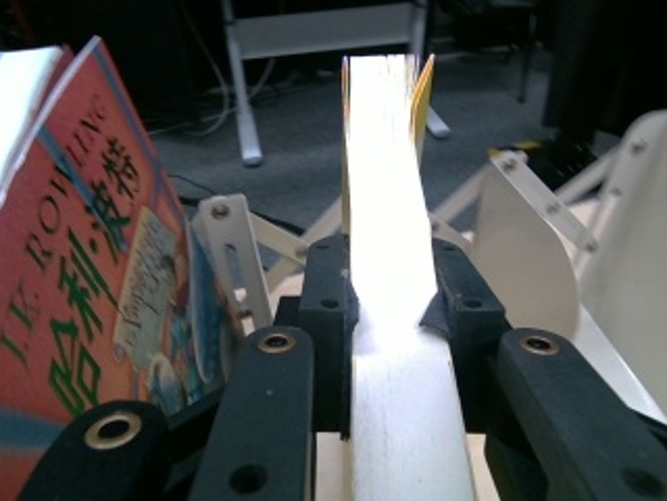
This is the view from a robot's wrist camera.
What is the distance between the camera and point (290, 113)? Tell me briefly.
Answer: About 1.91 m from the camera.
What is the distance between the camera and point (132, 172)? Tell me briefly.
Answer: About 0.17 m from the camera.
What is the distance between the camera and point (201, 117)? Tell me briefly.
Answer: About 1.88 m from the camera.
What is the distance between the camera and point (520, 59)? Tell me briefly.
Answer: About 2.26 m from the camera.
What is the distance between the camera and point (167, 90)? Tell me briefly.
Answer: About 1.64 m from the camera.
What is the distance between the camera and point (94, 397)? Tell me briefly.
Answer: About 0.11 m from the camera.
What's the 3D distance point (132, 172) to point (201, 117)? Tell me briefly.
Answer: It's about 1.84 m.
What's the camera's distance to point (480, 103)? Tell me briefly.
Answer: Point (480, 103) sits about 1.92 m away.
